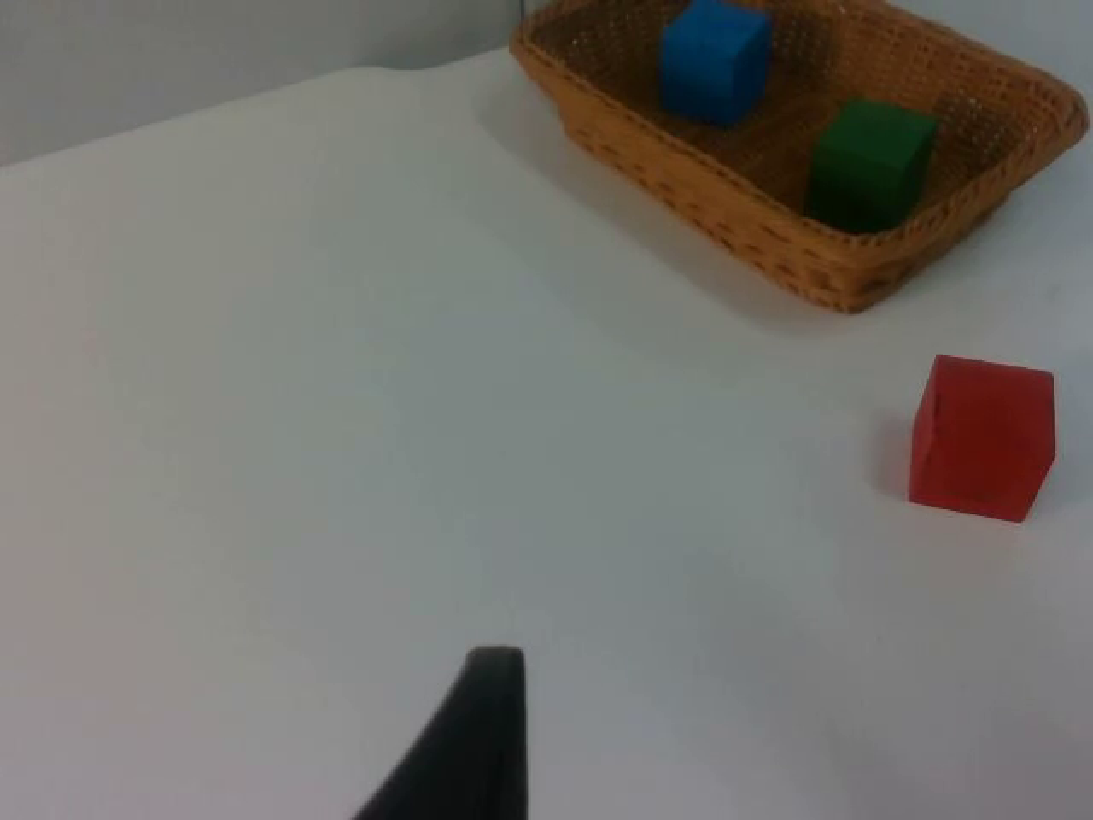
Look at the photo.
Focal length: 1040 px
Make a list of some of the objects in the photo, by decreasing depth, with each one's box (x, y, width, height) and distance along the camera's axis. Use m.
blue cube: [659, 0, 113, 125]; 0.618 m
brown wicker basket: [511, 0, 577, 313]; 0.588 m
green cube: [804, 101, 134, 133]; 0.547 m
red cube: [909, 355, 146, 168]; 0.443 m

